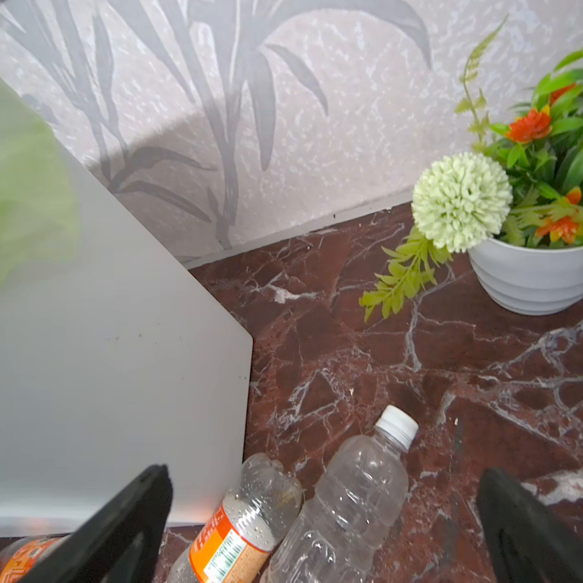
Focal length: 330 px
Question: Looking at this frame, should the TCP go left to align with the white flowerpot?
Answer: no

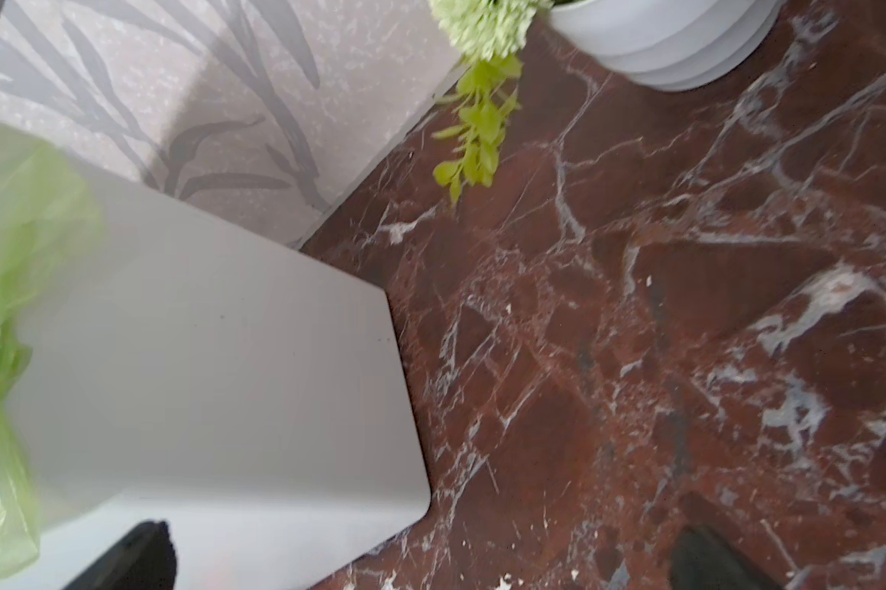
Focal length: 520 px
Question: Looking at this frame, should the TCP go left to align with the white flower pot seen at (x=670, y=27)?
Answer: no

